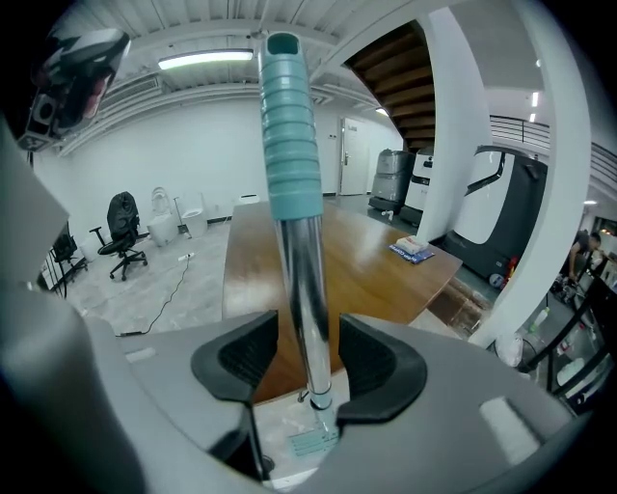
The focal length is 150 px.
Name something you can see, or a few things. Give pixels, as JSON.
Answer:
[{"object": "mop", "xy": [306, 279]}]

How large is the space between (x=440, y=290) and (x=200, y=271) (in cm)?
191.3

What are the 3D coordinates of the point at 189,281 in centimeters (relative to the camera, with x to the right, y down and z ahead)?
(-125.7, 42.9, 123.8)

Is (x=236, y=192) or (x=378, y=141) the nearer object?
(x=236, y=192)

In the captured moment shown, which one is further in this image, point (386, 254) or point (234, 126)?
point (234, 126)

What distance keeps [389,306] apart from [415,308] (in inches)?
1.86

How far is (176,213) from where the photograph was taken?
2.287 metres

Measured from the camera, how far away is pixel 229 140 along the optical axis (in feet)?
7.436

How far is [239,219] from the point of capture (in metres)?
0.623

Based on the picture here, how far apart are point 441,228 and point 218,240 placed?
2.903m

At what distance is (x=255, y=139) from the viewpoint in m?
2.456

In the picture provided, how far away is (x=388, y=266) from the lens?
12.22 inches

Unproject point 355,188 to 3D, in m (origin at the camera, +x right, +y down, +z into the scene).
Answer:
(1.277, -1.448, 3.851)

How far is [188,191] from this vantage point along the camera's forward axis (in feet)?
7.566

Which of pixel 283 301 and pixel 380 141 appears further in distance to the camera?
pixel 380 141

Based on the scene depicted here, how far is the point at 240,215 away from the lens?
68.1 cm

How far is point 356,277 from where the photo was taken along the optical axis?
0.283 metres

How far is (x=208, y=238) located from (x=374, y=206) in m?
2.958
